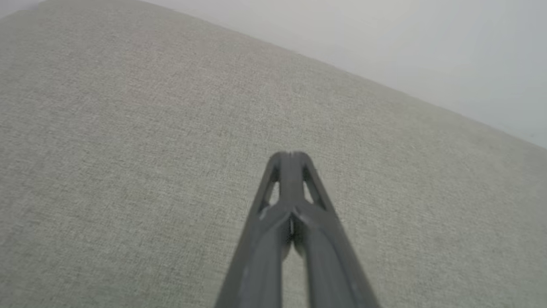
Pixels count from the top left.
The camera sees the surface at (498, 258) at a depth of 0.253 m.
A straight line from the surface at (150, 234) to the surface at (170, 26) would be 0.265 m long.
Between the surface at (150, 234) and the surface at (40, 56), the greater distance from the camera belongs to the surface at (40, 56).
The 3D distance between the surface at (40, 56) and the surface at (498, 258) comes to 0.411 m.
